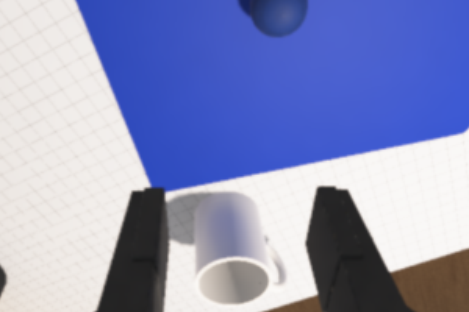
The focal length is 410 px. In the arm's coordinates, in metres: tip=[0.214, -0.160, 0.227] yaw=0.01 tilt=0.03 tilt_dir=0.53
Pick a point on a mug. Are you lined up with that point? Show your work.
Mug: pixel (233, 239)
Where the gripper would land: (211, 13)
Error right in the image ~ 0.019 m
Error up in the image ~ -0.179 m
Image right, in the arm's axes = (cos(yaw), sin(yaw)) = (cos(0.01), sin(0.01)) = (1.000, 0.010)
Image up, in the arm's axes = (-sin(yaw), cos(yaw)) = (-0.010, 1.000)
Move = error right * image right + error up * image up = 0.019 * (1.000, 0.010) + (-0.179) * (-0.010, 1.000) = (0.021, -0.179) m
Goal = tip + move = (0.214, -0.160) + (0.021, -0.179) = (0.235, -0.339) m
Distance to move = sqrt(0.021**2 + (-0.179)**2) = 0.180 m
Lined up (within 0.02 m)? 0.180 >= 0.02, so no
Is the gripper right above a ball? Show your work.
Ball: pixel (279, 7)
Where the gripper would land: (211, 13)
Error right in the image ~ 0.044 m
Error up in the image ~ 0.016 m
Image right, in the arm's axes = (cos(yaw), sin(yaw)) = (cos(0.01), sin(0.01)) = (1.000, 0.010)
Image up, in the arm's axes = (-sin(yaw), cos(yaw)) = (-0.010, 1.000)
Move = error right * image right + error up * image up = 0.044 * (1.000, 0.010) + 0.016 * (-0.010, 1.000) = (0.044, 0.016) m
Goal = tip + move = (0.214, -0.160) + (0.044, 0.016) = (0.258, -0.144) m
Distance to move = sqrt(0.044**2 + 0.016**2) = 0.047 m
Lined up (within 0.02 m)? 0.047 >= 0.02, so no
